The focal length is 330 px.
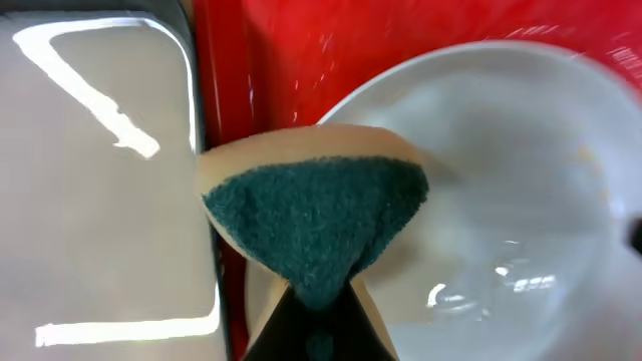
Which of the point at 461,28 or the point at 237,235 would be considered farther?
the point at 461,28

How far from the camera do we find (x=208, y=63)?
4.17 inches

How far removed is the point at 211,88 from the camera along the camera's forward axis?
0.108 metres

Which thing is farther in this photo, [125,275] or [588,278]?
[588,278]

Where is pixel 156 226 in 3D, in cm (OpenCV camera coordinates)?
(-6.4, 1.7, 12.6)

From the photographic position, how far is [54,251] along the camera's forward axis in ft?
0.406

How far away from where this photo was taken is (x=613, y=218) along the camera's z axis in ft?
0.479

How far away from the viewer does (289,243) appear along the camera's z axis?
0.075 m

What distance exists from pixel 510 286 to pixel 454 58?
4.20 inches

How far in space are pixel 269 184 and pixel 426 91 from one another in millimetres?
81

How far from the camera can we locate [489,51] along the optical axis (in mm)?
122

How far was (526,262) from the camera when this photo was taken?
0.491 feet

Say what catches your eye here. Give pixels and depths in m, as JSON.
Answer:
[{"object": "folded sponge", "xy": [316, 221], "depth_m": 0.073}]

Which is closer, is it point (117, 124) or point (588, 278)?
point (117, 124)

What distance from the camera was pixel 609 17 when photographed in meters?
0.134

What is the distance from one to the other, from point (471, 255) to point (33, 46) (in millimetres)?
186

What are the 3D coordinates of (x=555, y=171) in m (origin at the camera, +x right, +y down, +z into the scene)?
(0.102, -0.004, 0.140)

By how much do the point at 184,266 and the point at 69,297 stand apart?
46 millimetres
